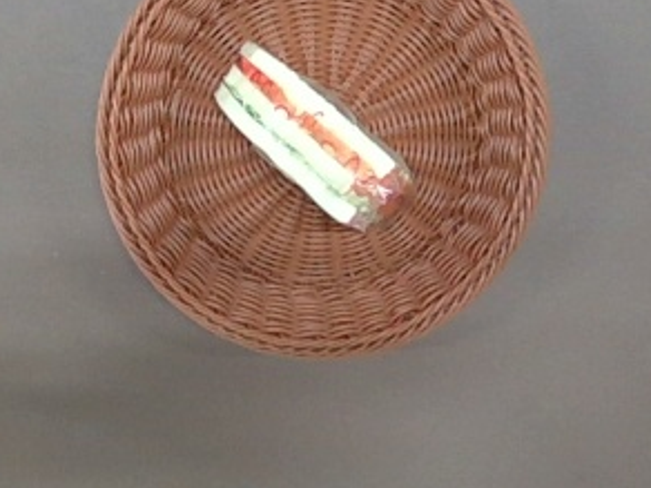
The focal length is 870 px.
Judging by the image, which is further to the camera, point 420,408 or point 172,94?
point 420,408

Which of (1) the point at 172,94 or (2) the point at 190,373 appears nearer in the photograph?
(1) the point at 172,94

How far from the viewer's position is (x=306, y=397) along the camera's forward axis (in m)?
0.661

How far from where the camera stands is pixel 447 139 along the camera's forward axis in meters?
0.609

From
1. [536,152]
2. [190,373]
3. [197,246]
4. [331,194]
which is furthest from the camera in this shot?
[190,373]

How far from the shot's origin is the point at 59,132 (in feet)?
1.992

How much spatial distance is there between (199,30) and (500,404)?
0.358m

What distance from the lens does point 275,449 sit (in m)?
0.669

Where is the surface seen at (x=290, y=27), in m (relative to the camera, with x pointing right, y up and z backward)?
(-0.024, 0.146, -0.586)

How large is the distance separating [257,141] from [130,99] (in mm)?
92

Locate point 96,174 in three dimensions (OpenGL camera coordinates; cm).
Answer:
(-16.5, 5.0, -61.5)

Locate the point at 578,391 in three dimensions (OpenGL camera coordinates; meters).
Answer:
(0.193, -0.113, -0.671)

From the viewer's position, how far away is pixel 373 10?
1.922ft

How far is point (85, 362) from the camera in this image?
645 mm

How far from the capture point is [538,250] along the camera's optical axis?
2.117ft

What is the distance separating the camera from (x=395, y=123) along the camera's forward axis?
0.604 meters

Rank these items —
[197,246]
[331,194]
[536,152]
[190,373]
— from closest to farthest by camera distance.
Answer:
[331,194] < [536,152] < [197,246] < [190,373]

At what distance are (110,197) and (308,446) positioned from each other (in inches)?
9.90

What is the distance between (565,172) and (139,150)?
0.303 metres

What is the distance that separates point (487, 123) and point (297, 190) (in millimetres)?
138

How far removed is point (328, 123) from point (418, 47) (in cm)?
11.8

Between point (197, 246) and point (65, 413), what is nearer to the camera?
point (197, 246)

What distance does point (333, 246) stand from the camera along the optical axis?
0.621 m
